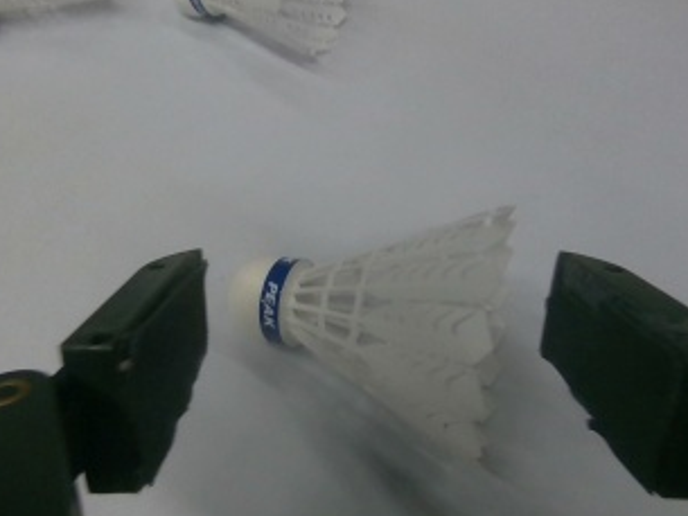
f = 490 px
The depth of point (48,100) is 21 centimetres.
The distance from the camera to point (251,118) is 20 centimetres.
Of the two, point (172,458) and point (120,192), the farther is point (120,192).
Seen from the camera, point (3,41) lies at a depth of 23 centimetres.
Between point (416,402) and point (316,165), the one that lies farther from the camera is point (316,165).
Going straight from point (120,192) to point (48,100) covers 7 centimetres.
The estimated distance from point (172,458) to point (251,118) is 13 centimetres.
